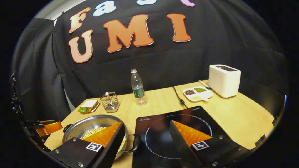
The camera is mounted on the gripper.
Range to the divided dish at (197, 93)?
About 21.3 inches.

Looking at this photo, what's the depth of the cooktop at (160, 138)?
Roughly 9.4 inches.

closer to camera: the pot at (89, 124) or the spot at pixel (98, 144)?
It's the spot at pixel (98, 144).

